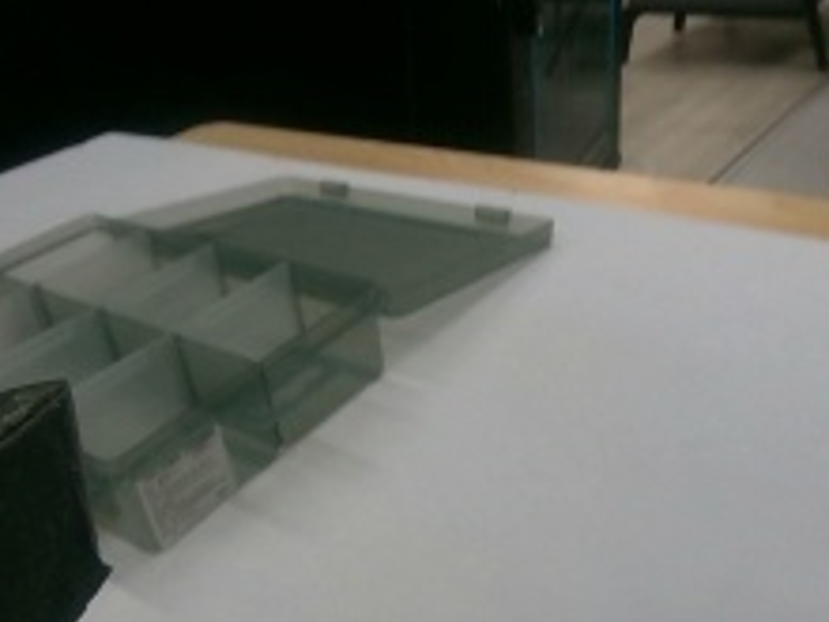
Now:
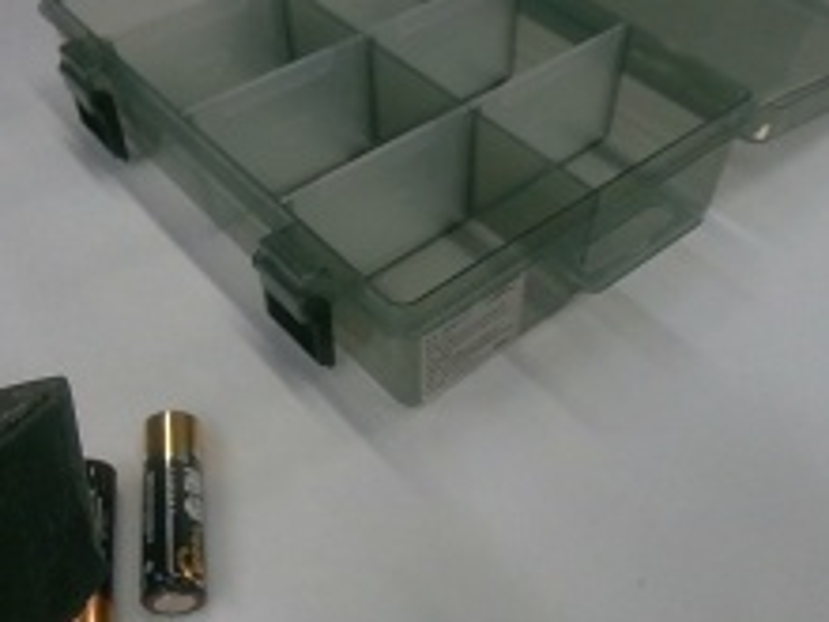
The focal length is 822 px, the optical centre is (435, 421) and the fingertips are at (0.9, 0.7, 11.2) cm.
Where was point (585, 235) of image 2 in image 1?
[264, 399]
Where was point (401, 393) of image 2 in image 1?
[144, 544]
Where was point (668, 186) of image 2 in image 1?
[327, 354]
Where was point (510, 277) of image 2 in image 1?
[205, 434]
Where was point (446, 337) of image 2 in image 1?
[163, 487]
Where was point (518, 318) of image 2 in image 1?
[229, 470]
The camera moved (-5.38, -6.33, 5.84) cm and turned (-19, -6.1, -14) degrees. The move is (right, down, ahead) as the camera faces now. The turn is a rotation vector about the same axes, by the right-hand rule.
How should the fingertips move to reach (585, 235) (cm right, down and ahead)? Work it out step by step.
Same point in image 1: (264, 399)
Lens distortion: small
With the camera's turn undone = (264, 399) rotated by (19, 6.1, 14) degrees = (390, 85)
Shift in x = 390 - 585 = -195 px
Pixels from centre = 390 - 435 = -45 px
Depth = (focal length * move right - pixels from centre * move ahead) / shift = (822 * (-5.38) - (-45) * 5.84) / (-195) = (-4422.36 - (-262.8)) / (-195) = -4159.56 / (-195) = 21.3 cm
Right of the camera = (x - centre x) * depth / focal length = (585 - 435) * 21.3 / 822 = 3.9 cm
Down from the camera = (y - centre y) * depth / focal length = (235 - 421) * 21.3 / 822 = -4.8 cm
Offset = (right, down, depth) - fingertips = (3.9, -4.8, 21.3) - (0.9, 0.7, 11.2) = (3.0, -5.5, 10.1) cm
Is that point where the fingertips would close? no
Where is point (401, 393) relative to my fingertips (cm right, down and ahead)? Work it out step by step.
Same point in image 1: (144, 544)
Lens distortion: small
With the camera's turn undone = (144, 544) rotated by (19, 6.1, 14) degrees = (247, 208)
Shift in y = 208 - 393 = -185 px
Pixels from centre = 208 - 421 = -213 px
Depth = (focal length * move down - pixels from centre * move ahead) / shift = (822 * (-6.33) - (-213) * 5.84) / (-185) = (-5203.26 - (-1243.92)) / (-185) = -3959.34 / (-185) = 21.4 cm
Right of the camera = (x - centre x) * depth / focal length = (401 - 435) * 21.4 / 822 = -0.9 cm
Down from the camera = (y - centre y) * depth / focal length = (393 - 421) * 21.4 / 822 = -0.7 cm
Offset = (right, down, depth) - fingertips = (-0.9, -0.7, 21.4) - (0.9, 0.7, 11.2) = (-1.8, -1.4, 10.2) cm
Is that point where the fingertips would close? no
